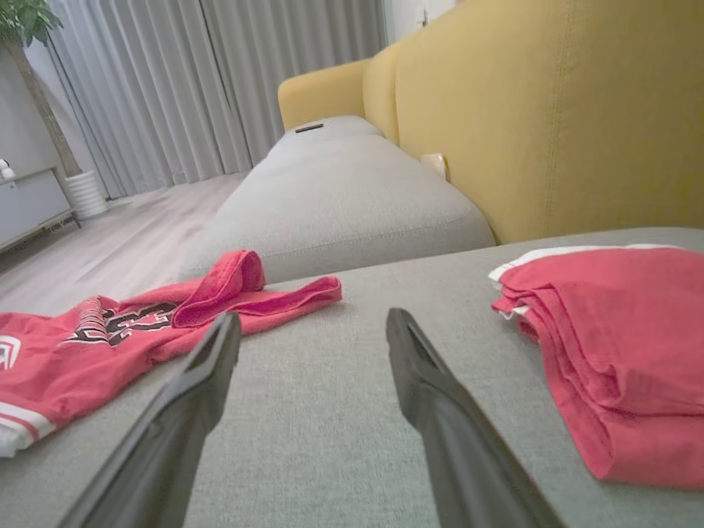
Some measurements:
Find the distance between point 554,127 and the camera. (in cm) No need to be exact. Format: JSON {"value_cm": 50}
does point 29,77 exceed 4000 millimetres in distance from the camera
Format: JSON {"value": false}
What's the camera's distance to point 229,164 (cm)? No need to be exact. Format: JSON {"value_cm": 363}
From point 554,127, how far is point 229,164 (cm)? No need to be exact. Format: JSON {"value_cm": 357}
